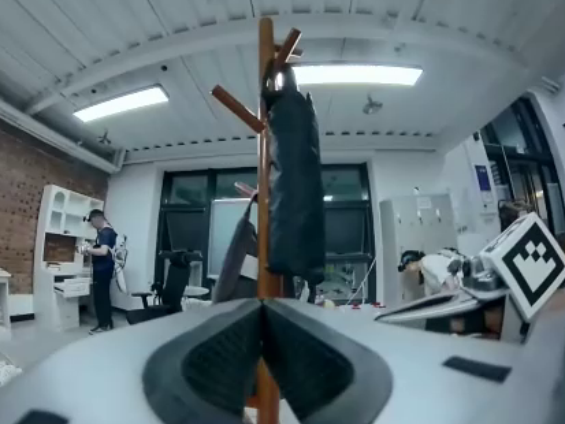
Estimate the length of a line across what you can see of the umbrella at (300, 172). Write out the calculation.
True size ≈ 5.5 cm
Endpoints: (271, 174), (321, 172)
Apparent size = √((321 - 271)² + (174 - 172)²) = 50 px
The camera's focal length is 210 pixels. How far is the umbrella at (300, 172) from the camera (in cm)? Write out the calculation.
Distance from the camera = focal length × true size / apparent size = 210 × 5.5 / 50 = 23.1 cm
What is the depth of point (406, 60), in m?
1.40
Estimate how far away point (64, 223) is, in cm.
206.7
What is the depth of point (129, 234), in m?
2.75
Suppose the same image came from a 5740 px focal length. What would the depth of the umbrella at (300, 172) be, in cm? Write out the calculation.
Distance from the camera = focal length × true size / apparent size = 5740 × 5.5 / 50 = 631.4 cm
